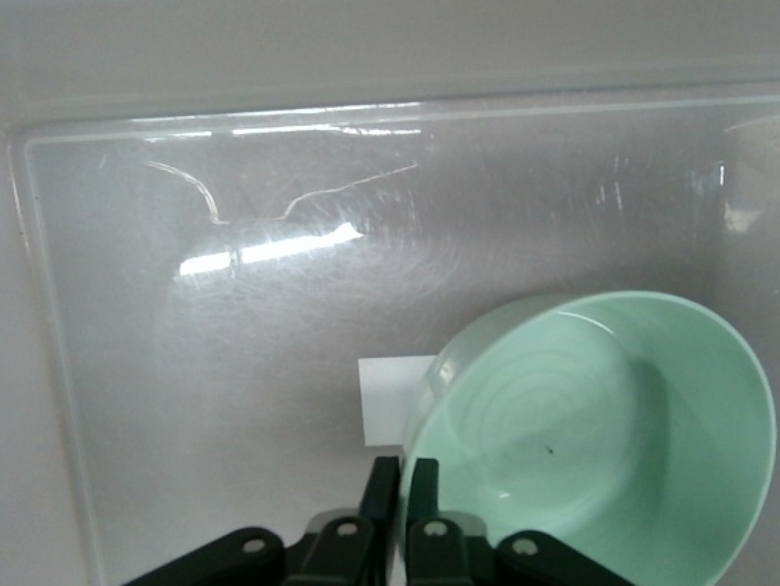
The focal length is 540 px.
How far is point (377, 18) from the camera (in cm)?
17.8
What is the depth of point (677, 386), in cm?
18.1
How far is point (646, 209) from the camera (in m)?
0.189
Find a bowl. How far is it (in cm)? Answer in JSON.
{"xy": [603, 420], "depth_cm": 19.5}
